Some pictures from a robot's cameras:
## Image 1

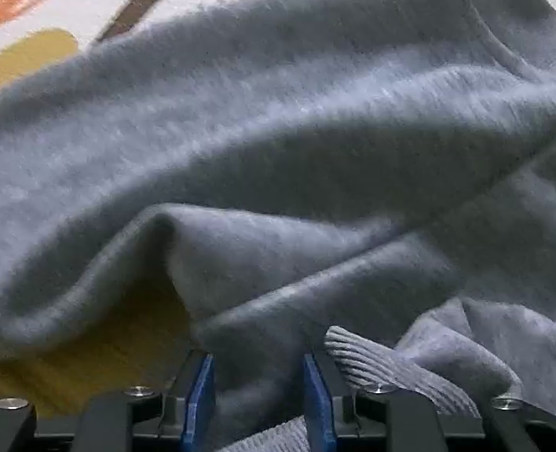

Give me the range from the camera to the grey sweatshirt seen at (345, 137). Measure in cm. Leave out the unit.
18.7
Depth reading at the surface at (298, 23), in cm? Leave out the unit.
24.4
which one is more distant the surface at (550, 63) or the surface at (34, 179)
surface at (34, 179)
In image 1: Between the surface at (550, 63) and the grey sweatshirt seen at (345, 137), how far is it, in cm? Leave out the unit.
9.1
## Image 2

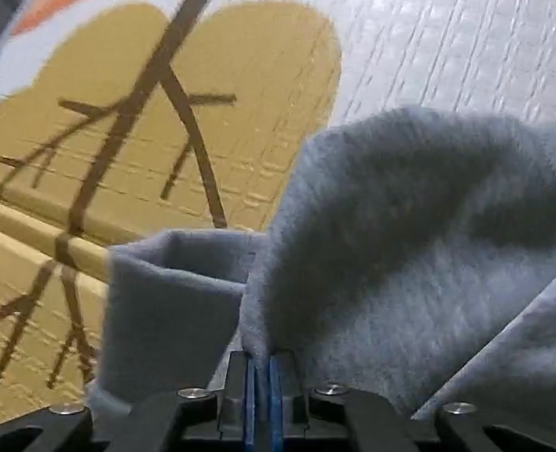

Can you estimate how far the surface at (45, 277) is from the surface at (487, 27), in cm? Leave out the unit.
27.3
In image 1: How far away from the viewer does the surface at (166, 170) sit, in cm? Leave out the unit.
19.8
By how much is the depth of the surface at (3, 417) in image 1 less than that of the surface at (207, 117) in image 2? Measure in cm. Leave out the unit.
23.7
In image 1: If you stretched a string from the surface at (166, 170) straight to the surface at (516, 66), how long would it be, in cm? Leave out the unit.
13.7
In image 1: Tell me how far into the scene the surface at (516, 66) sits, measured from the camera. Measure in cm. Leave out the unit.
20.8
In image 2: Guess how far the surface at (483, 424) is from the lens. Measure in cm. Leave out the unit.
8.6
